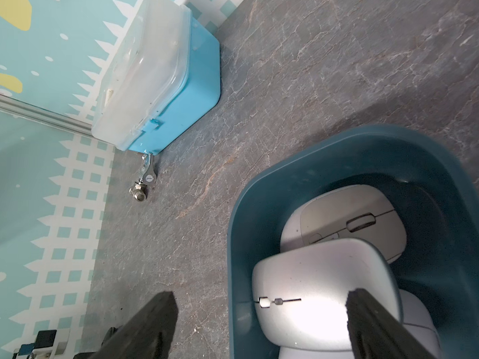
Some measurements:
Suppose the dark teal storage box seen at (453, 267) moved straight down the image without any sideways drift. Would it end up in the right half of the frame? yes
Which way does the dark teal storage box seen at (453, 267) travel if it's shoved outward, away from the photo's middle, left or right? right
